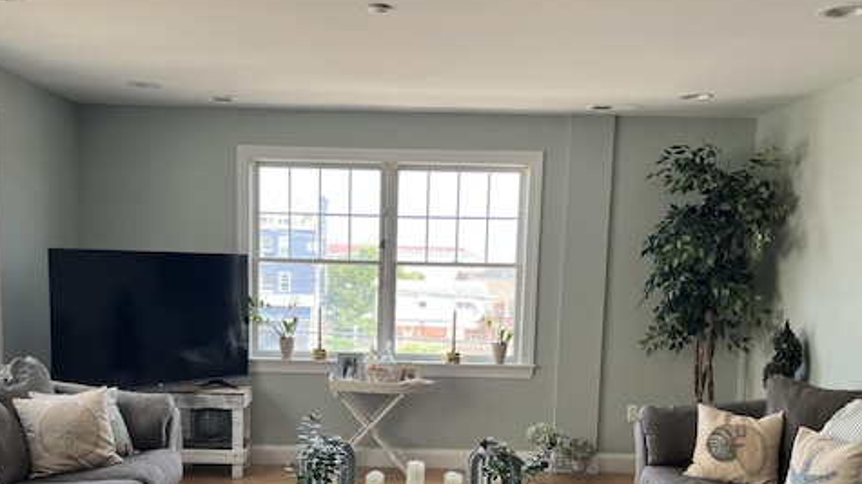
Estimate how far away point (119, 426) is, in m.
4.145
